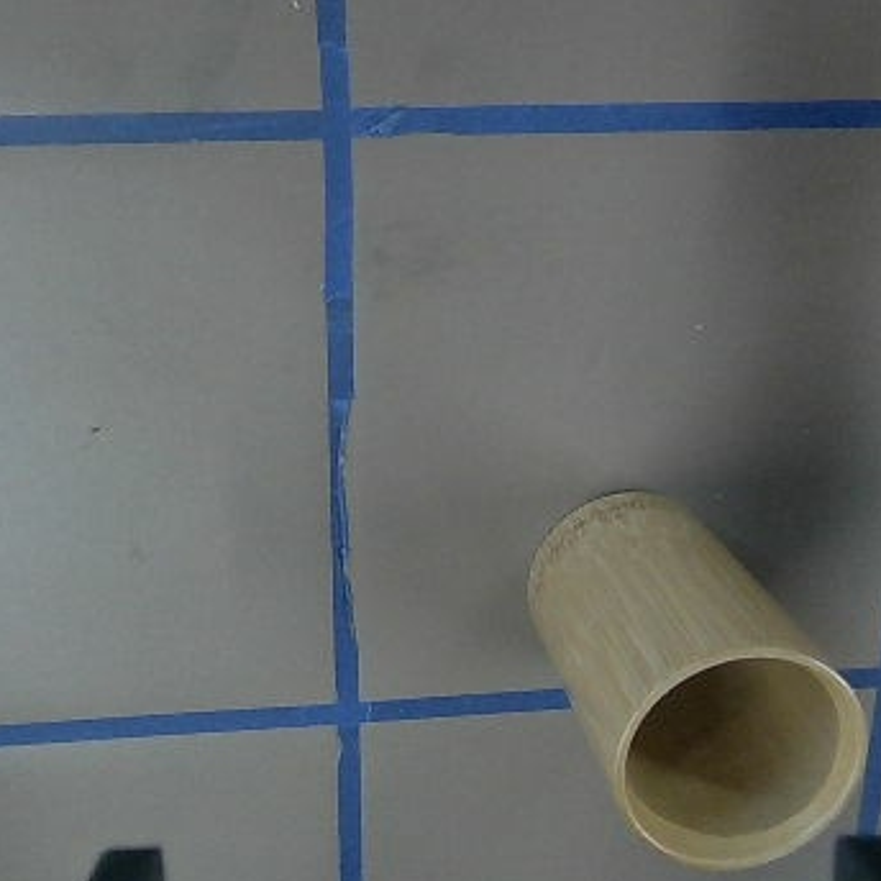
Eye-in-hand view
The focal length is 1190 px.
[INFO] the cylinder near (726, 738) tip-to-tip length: 0.146 m
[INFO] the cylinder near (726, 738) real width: 0.078 m
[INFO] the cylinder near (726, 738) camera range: 0.439 m
